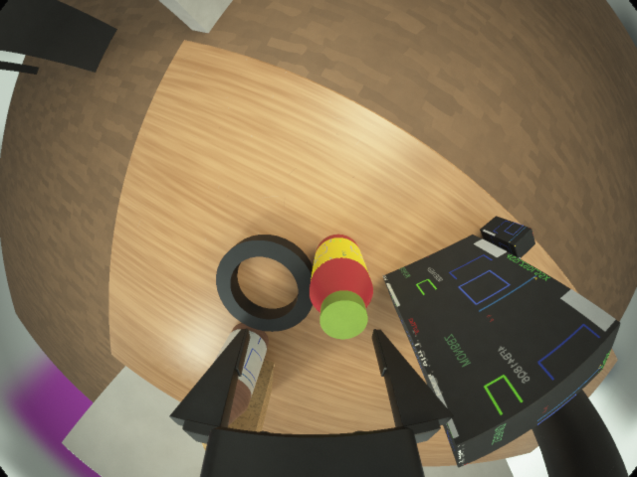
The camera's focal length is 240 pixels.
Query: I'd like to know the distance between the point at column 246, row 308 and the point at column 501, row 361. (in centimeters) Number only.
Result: 25
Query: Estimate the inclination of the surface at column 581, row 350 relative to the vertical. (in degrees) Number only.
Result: 0
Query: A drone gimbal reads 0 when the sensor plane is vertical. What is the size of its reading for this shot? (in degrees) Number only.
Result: 74
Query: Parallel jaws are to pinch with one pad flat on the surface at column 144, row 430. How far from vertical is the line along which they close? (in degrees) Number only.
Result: 90
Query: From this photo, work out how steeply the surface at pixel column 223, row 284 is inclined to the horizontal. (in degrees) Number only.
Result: 0
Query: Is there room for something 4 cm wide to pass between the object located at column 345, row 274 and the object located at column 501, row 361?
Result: no
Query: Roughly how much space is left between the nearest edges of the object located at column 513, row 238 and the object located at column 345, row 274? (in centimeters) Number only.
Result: 15
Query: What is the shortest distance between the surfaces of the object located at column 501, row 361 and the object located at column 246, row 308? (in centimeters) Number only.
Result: 8
